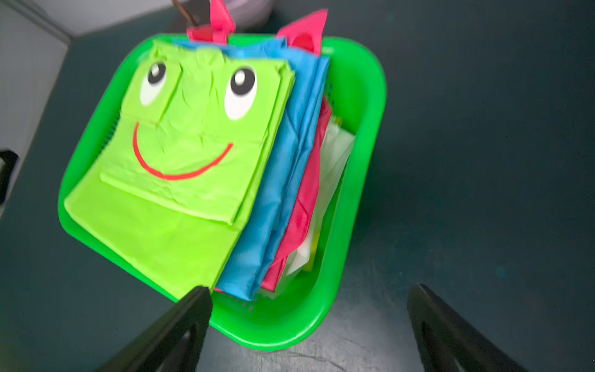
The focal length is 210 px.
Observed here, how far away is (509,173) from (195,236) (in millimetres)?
325

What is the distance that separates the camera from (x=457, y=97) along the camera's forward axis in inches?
10.20

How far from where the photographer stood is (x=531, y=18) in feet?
0.859

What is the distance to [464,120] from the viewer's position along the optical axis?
251 mm

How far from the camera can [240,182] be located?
6.96 inches

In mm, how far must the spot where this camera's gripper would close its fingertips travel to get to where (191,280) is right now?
115

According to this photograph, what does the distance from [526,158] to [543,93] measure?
78 millimetres

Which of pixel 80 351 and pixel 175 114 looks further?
pixel 80 351

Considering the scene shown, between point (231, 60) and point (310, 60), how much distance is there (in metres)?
0.084

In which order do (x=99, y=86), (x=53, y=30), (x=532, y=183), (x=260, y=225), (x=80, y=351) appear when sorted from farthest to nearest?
(x=53, y=30) > (x=99, y=86) > (x=80, y=351) > (x=532, y=183) > (x=260, y=225)

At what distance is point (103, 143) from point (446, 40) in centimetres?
48.6

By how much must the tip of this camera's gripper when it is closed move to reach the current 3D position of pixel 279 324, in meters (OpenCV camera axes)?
(-0.017, 0.052, 0.068)

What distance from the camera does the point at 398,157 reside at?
0.852 ft

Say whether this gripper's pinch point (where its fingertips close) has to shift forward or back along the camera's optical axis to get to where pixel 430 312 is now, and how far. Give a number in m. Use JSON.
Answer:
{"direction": "back", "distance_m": 0.019}

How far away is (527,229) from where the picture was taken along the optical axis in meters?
0.209

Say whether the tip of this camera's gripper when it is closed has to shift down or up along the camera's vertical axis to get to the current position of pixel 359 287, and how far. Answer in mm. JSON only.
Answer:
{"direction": "down", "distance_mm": 59}

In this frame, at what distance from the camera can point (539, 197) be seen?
0.699 ft

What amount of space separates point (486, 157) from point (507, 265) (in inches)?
4.23

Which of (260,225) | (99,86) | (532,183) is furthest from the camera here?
(99,86)

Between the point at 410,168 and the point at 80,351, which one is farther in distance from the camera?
the point at 80,351

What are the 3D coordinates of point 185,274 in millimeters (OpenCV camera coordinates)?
(-93, 69, 170)

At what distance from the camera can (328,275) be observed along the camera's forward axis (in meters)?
0.160

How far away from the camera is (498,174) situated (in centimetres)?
22.8

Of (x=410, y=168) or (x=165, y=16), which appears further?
(x=165, y=16)

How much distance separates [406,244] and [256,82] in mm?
223

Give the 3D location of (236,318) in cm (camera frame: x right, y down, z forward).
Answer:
(-5.3, 10.5, 17.3)

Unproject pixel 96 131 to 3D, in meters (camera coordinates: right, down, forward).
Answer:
(-0.282, -0.066, 0.288)
